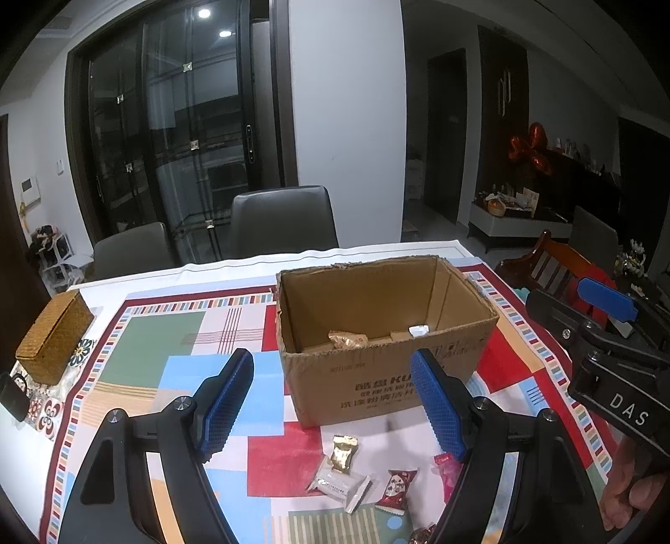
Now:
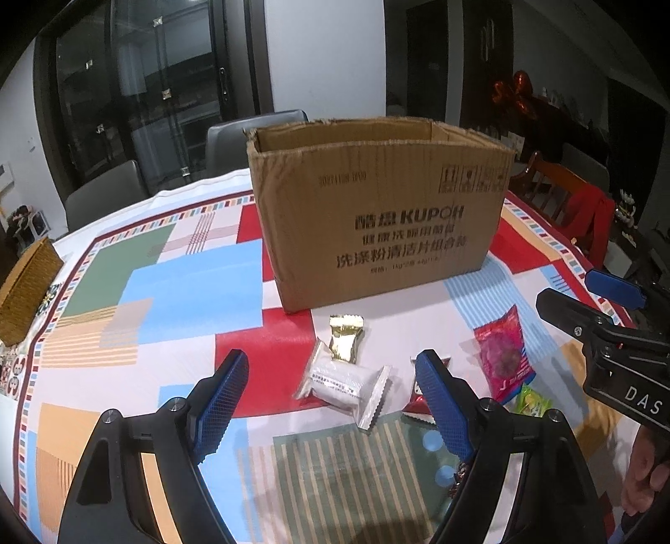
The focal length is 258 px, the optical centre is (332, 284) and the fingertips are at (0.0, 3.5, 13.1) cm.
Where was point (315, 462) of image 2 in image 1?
[315, 529]
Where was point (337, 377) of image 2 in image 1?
[334, 481]
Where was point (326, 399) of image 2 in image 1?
[326, 492]
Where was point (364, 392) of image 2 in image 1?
[351, 492]
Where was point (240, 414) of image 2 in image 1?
[265, 494]
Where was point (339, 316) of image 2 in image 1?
[340, 436]
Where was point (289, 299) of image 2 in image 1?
[305, 421]
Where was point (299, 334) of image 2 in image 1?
[310, 446]
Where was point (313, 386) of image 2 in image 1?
[317, 485]
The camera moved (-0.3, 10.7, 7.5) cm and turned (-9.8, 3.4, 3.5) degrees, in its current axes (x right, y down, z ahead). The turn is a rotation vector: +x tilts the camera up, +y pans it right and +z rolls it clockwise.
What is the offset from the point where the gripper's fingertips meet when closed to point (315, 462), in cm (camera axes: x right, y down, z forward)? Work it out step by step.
In image 1: (315, 529)
Lens distortion: too large to triangulate
Depth ≈ 15.2 cm
Right of the camera ≈ -1.2 cm
Down from the camera ≈ 12.7 cm
Offset = (right, down, depth) − fingertips = (-1.2, 12.7, 15.2) − (0.0, 3.5, 13.1) = (-1.2, 9.2, 2.1) cm
Between the fingers? no
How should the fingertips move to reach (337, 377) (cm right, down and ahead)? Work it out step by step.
In image 1: (334, 481)
Lens distortion: too large to triangulate
Depth ≈ 17.3 cm
Right of the camera ≈ 0.4 cm
Down from the camera ≈ 6.5 cm
Offset = (right, down, depth) − fingertips = (0.4, 6.5, 17.3) − (0.0, 3.5, 13.1) = (0.4, 3.0, 4.2) cm
Between the fingers? no
